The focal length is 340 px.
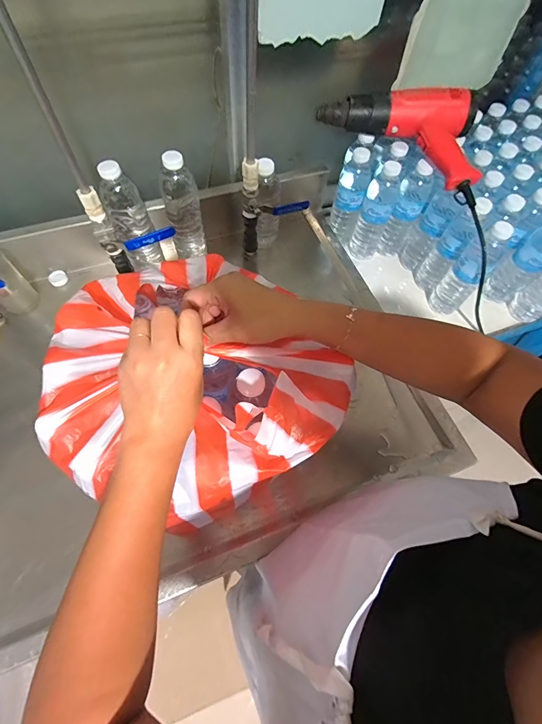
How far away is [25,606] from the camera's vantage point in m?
0.474

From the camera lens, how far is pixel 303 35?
0.515m

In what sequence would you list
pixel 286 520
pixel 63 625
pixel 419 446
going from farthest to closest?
pixel 419 446
pixel 286 520
pixel 63 625

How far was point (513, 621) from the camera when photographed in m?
0.171

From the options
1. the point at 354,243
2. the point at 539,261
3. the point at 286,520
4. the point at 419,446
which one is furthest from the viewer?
the point at 354,243

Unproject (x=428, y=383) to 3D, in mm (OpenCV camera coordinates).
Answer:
(170, 23, 362)

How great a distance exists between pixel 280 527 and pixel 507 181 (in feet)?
2.450

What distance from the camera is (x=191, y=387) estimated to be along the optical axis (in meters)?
0.284

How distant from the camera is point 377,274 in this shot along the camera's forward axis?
0.742 meters

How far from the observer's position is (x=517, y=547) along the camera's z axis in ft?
0.675

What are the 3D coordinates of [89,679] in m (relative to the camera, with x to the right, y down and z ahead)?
(-0.116, 0.203, 0.215)

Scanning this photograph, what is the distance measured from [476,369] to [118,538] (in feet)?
1.161

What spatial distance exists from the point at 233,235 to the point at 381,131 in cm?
33.9

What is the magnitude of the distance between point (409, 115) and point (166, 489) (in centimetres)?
69.0

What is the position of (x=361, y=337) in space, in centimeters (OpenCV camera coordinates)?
(9.1, -2.4, 33.7)

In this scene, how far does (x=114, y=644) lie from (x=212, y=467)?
5.44 inches

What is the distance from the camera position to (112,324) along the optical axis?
366 millimetres

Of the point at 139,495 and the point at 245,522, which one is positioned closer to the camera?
the point at 139,495

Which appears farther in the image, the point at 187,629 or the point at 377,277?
the point at 187,629

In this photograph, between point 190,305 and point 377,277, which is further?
point 377,277

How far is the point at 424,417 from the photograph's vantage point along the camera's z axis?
0.563m

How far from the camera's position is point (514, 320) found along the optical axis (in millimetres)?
709

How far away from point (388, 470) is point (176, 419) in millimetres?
374
